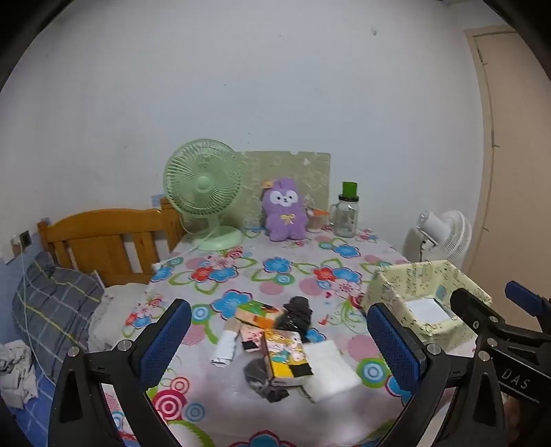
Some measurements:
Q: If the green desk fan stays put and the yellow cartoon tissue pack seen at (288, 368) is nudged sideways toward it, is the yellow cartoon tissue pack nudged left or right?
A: left
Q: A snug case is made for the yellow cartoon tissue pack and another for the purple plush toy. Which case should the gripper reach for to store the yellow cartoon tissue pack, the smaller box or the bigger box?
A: the smaller box
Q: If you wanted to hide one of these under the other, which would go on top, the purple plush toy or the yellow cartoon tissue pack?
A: the purple plush toy
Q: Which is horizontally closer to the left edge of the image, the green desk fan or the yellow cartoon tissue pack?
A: the green desk fan
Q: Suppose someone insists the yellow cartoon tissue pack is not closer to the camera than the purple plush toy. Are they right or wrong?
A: wrong
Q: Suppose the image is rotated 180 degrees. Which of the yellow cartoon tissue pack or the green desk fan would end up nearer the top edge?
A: the yellow cartoon tissue pack
